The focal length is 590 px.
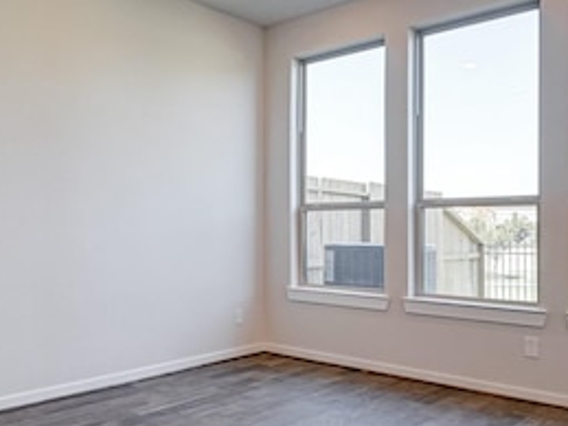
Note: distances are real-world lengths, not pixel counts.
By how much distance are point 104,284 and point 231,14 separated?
2.64 meters

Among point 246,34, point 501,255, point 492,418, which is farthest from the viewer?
point 246,34

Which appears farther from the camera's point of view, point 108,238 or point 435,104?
point 435,104

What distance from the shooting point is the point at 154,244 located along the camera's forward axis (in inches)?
172

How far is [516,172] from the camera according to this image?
14.5 feet

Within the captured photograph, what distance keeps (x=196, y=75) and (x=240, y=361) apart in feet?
7.92

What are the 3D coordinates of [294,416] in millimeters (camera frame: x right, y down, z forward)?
(28, 1209, 3576)

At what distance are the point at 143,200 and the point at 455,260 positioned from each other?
234 cm

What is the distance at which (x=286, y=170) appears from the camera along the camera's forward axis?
17.7ft

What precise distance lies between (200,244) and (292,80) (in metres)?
1.73

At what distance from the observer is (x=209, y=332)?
16.0 feet

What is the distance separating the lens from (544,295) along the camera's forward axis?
4207 millimetres

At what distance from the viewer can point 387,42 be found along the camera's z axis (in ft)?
16.0

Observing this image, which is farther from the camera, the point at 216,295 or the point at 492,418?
the point at 216,295

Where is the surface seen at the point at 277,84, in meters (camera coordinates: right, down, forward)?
(-0.12, -1.17, 5.47)

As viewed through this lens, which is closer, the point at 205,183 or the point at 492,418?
the point at 492,418

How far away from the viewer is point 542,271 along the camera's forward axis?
4215mm

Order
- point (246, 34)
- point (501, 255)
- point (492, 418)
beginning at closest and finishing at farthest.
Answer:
point (492, 418), point (501, 255), point (246, 34)

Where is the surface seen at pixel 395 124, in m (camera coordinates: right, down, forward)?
(0.79, -0.68, 4.80)

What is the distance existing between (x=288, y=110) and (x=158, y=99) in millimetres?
1364

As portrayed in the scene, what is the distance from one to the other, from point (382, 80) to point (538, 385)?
2456 mm

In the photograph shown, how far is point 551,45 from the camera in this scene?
13.8ft

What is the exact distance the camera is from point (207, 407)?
143 inches
